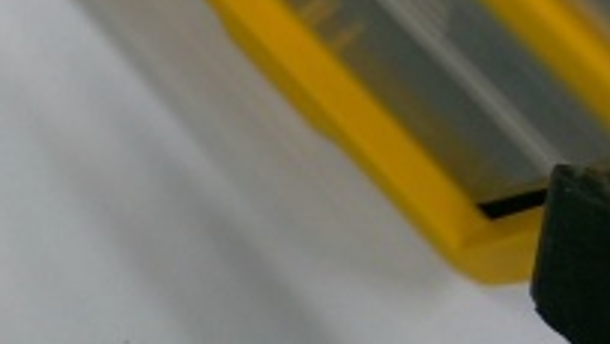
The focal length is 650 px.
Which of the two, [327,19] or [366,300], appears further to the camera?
[366,300]

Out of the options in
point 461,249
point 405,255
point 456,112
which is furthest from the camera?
point 405,255

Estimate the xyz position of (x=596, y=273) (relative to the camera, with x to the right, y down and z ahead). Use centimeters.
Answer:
(3.6, 1.3, 8.9)

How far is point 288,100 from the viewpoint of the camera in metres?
0.24

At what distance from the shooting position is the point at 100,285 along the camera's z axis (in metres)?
0.22

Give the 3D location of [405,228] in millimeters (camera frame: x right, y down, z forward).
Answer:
(35, 20, 246)

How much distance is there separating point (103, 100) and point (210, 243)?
67 millimetres

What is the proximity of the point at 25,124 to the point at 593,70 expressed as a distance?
0.18 m

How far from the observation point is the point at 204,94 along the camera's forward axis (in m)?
0.24

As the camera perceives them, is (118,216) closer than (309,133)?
Yes

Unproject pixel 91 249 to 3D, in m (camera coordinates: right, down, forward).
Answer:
(-0.075, 0.027, 0.220)

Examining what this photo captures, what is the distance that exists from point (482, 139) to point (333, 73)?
57mm

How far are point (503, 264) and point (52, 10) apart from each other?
0.18 m

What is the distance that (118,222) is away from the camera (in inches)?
8.84

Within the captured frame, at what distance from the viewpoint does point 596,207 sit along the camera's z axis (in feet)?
0.29

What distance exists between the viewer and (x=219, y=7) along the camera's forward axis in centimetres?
23.2

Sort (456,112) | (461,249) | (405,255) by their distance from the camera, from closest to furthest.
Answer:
(456,112) < (461,249) < (405,255)

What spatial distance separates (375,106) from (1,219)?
13.5 centimetres

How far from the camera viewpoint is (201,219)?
23.1 cm

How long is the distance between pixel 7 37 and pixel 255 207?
0.11 m

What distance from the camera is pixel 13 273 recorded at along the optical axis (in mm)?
213

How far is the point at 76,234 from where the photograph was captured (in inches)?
8.68

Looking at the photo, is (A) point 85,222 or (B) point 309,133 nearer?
(A) point 85,222
